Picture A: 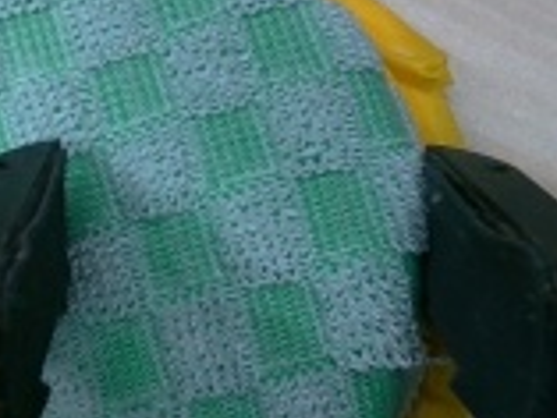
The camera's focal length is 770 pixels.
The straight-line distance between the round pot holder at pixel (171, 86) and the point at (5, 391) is 4.9cm.
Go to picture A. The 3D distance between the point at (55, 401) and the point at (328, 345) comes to 3.5cm.
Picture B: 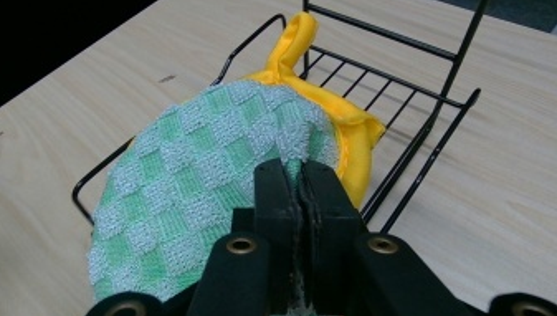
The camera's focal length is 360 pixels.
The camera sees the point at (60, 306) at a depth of 20.8cm.
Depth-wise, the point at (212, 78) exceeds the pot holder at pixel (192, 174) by 17.7cm.
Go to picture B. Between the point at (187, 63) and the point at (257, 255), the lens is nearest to the point at (257, 255).
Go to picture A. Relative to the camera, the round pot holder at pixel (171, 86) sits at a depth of 10.2cm.
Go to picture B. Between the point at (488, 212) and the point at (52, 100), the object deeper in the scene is the point at (52, 100).
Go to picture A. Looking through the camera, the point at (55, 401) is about 9.6cm away.
